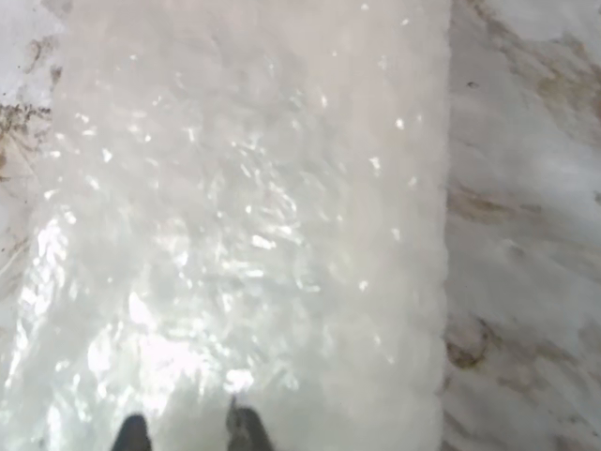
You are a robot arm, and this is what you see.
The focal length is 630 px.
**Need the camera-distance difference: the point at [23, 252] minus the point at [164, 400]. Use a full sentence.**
The depth offset of the point at [23, 252] relative to the point at [164, 400] is 5.6 centimeters.

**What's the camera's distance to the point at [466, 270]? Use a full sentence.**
The point at [466, 270] appears at a camera distance of 16.5 centimeters.

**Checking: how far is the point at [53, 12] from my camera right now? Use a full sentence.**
Looking through the camera, the point at [53, 12] is about 20.2 centimeters away.

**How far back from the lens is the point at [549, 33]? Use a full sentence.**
From the lens, the point at [549, 33] is about 17.3 centimeters away.

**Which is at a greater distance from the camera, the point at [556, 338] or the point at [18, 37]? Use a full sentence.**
In this photo, of the point at [556, 338] and the point at [18, 37], the more distant one is the point at [18, 37].

